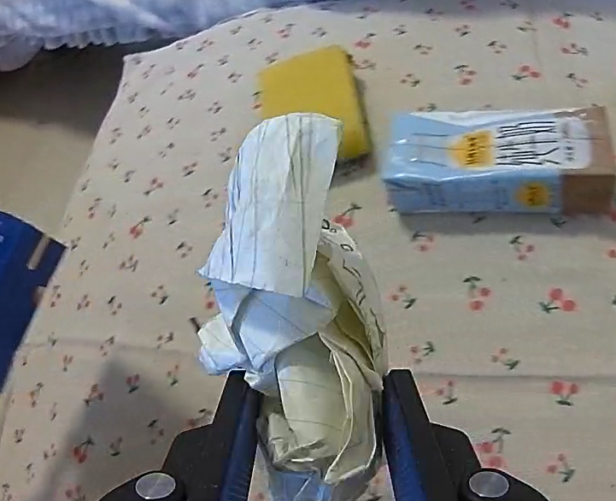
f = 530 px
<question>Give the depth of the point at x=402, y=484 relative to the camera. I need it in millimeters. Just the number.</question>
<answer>86</answer>
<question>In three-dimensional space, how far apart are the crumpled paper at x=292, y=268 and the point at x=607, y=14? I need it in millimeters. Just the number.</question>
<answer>345</answer>
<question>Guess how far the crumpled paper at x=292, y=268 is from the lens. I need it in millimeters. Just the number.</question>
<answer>105</answer>
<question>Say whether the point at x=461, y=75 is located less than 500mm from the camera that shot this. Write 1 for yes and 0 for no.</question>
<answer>1</answer>
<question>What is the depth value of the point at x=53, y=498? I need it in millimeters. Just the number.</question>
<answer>275</answer>
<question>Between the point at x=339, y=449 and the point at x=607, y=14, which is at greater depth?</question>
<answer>point at x=607, y=14</answer>
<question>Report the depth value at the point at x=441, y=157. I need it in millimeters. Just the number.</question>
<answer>260</answer>
